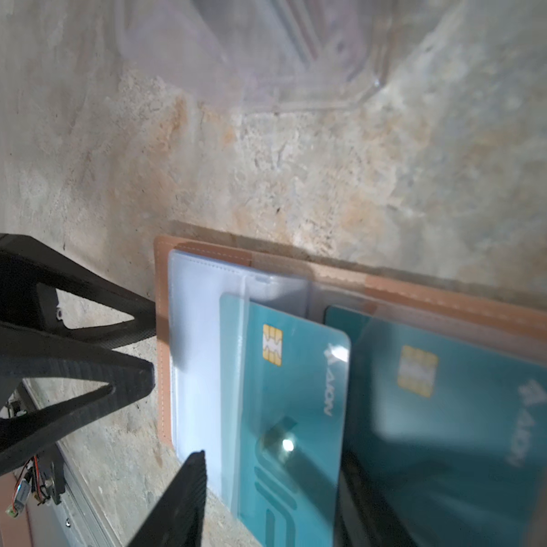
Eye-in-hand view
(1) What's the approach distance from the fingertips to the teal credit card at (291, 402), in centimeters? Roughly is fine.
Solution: 1 cm
